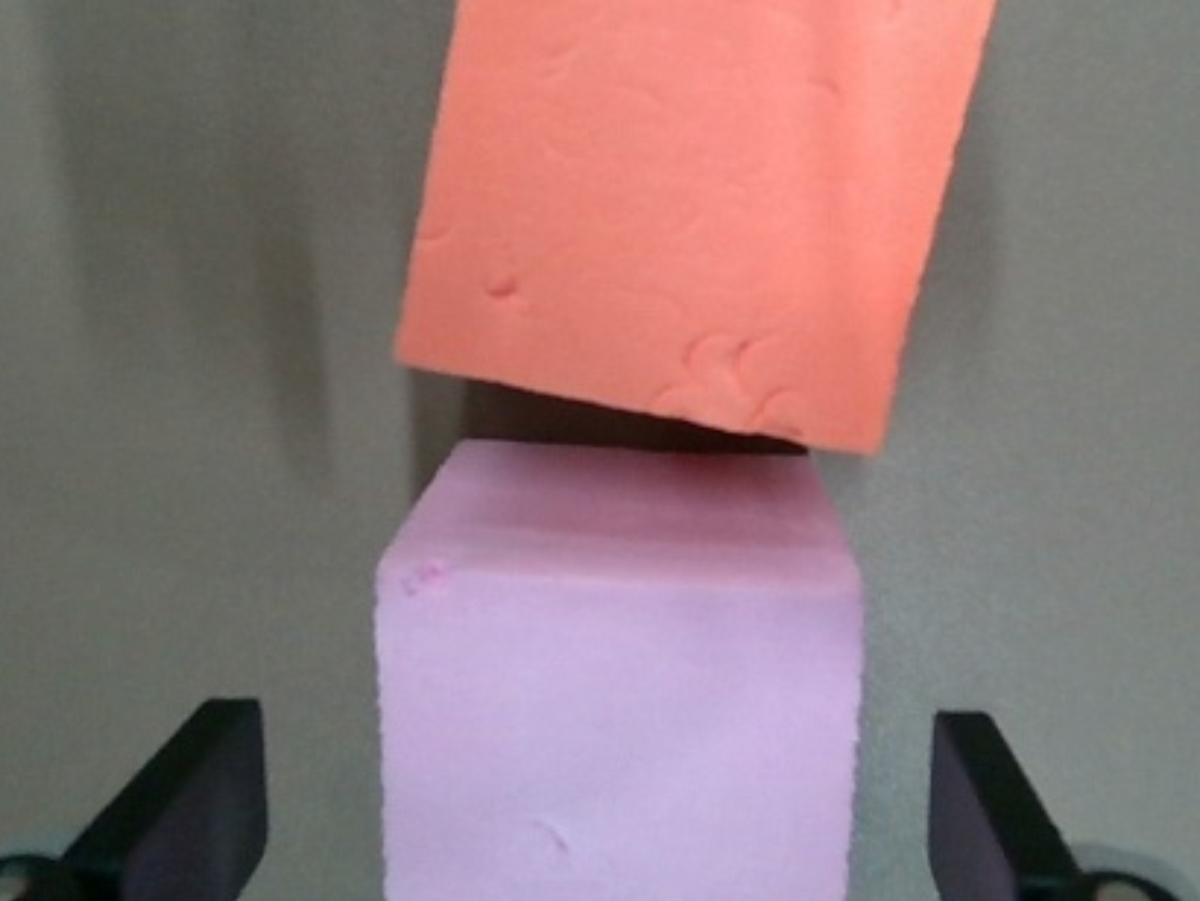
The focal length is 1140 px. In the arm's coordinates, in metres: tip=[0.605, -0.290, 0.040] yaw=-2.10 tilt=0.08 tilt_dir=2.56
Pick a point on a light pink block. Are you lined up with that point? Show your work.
Light pink block: at (619, 633)
Spot straight below the gripper: (599, 768)
Offset right in the image ≈ 0.004 m
Offset up in the image ≈ 0.028 m
Image right, in the arm's axes = (cos(yaw), sin(yaw)) = (cos(-2.10), sin(-2.10)) = (-0.505, -0.863)
Image up, in the arm's axes = (-sin(yaw), cos(yaw)) = (0.863, -0.505)
Move = offset right · image right + offset up · image up = 0.004 · (-0.505, -0.863) + 0.028 · (0.863, -0.505) = (0.022, -0.018) m
Goal = tip + move = (0.605, -0.290) + (0.022, -0.018) = (0.627, -0.308) m
Distance to move = √(0.022² + (-0.018)²) = 0.028 m
Lined up (within 0.02 m)? 0.028 ≥ 0.02, so no
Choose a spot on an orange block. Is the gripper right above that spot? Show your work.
Orange block: at (698, 130)
Spot straight below the gripper: (599, 768)
Offset right in the image ≈ 0.015 m
Offset up in the image ≈ 0.091 m
Image right, in the arm's axes = (cos(yaw), sin(yaw)) = (cos(-2.10), sin(-2.10)) = (-0.505, -0.863)
Image up, in the arm's axes = (-sin(yaw), cos(yaw)) = (0.863, -0.505)
Move = offset right · image right + offset up · image up = 0.015 · (-0.505, -0.863) + 0.091 · (0.863, -0.505) = (0.071, -0.059) m
Goal = tip + move = (0.605, -0.290) + (0.071, -0.059) = (0.676, -0.349) m
Distance to move = √(0.071² + (-0.059)²) = 0.092 m
Lined up (within 0.02 m)? 0.092 ≥ 0.02, so no
